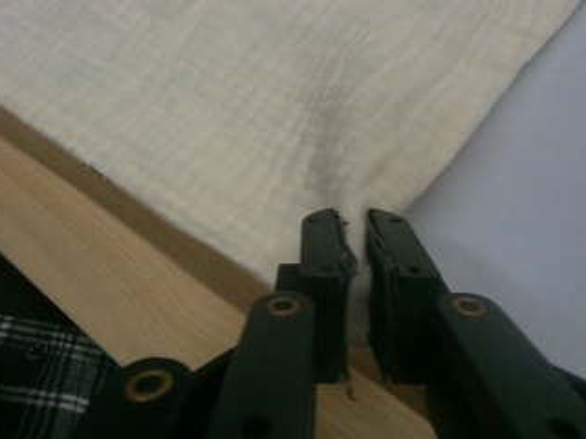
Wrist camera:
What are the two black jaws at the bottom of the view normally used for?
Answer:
Gripping and holding things
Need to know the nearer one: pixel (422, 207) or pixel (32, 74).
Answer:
Pixel (422, 207).
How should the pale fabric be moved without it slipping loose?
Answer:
Keep a firm hold on its corner and pull it slowly and smoothly.
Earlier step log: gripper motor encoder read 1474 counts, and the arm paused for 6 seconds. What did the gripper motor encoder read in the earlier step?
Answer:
The gripper motor encoder read 1474 counts.
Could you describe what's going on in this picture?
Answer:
A dark two-fingered gripper is pinching the corner of a cream-coloured, crinkly cloth. The cloth lies over a pale surface with a light wooden edge. Part of a dark plaid fabric shows in the lower left corner.
